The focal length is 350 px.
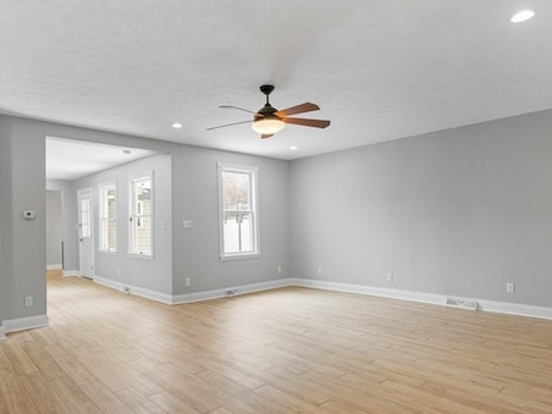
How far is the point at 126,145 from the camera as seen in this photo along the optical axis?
5380 millimetres

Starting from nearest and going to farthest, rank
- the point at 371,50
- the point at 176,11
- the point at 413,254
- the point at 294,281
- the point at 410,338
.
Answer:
the point at 176,11 → the point at 371,50 → the point at 410,338 → the point at 413,254 → the point at 294,281

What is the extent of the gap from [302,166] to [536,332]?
15.8 feet

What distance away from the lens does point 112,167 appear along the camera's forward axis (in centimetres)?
765

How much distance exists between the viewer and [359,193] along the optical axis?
22.2ft

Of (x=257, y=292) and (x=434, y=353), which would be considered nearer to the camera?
(x=434, y=353)

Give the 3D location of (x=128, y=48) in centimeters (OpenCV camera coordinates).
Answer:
(-122, -130, 283)

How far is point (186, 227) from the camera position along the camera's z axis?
19.7 ft

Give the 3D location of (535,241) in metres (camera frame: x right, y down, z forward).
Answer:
(3.50, 0.48, 5.04)

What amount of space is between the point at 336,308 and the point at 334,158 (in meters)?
3.09

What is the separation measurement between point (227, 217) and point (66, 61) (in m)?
4.23

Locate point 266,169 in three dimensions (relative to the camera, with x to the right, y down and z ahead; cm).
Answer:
(-23, -79, 746)

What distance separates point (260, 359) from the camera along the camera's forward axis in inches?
130

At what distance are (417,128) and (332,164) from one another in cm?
185

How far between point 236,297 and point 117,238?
3.10 m

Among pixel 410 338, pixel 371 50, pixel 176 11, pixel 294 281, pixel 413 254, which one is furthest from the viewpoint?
pixel 294 281

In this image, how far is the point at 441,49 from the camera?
3.18 m

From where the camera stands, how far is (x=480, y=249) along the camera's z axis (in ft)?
17.9

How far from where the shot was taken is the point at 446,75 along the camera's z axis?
3.73 m

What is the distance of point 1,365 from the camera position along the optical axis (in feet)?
9.89

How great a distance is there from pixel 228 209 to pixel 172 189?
134cm

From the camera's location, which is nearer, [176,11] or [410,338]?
[176,11]

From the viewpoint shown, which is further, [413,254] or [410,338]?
[413,254]
